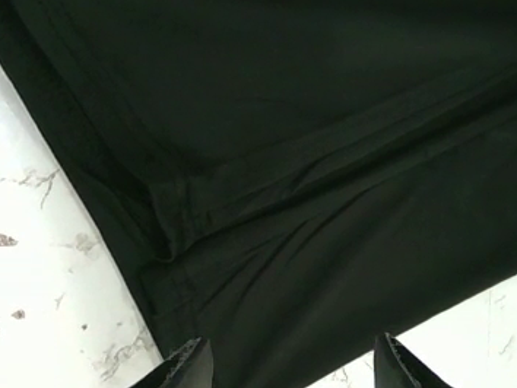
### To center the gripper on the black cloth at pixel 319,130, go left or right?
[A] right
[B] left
A

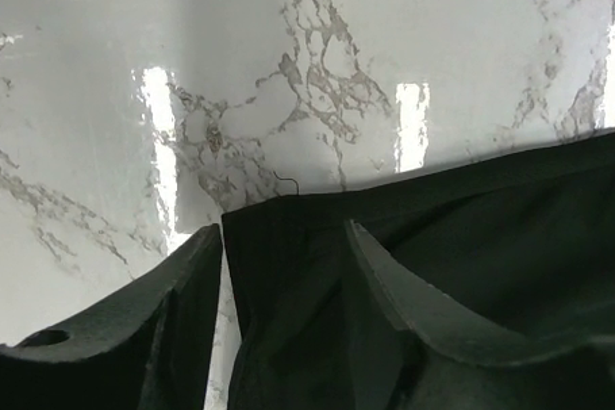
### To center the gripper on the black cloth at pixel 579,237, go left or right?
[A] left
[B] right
B

